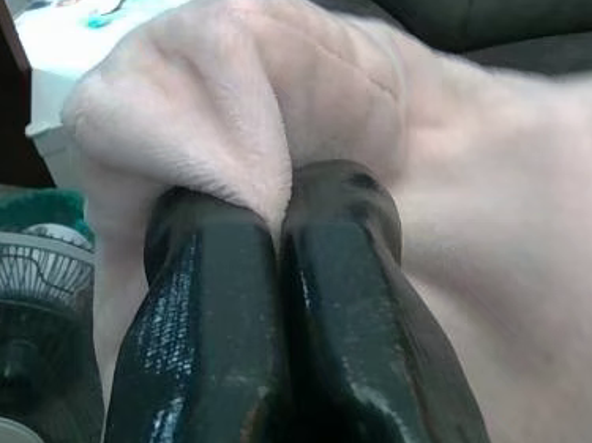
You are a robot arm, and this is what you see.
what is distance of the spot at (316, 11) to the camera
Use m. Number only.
0.106
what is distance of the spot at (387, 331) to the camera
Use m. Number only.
0.064
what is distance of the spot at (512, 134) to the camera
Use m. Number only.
0.121
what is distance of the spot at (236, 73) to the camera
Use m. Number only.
0.091
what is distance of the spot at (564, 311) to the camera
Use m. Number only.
0.105
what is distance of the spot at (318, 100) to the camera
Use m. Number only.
0.101
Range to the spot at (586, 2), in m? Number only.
0.875
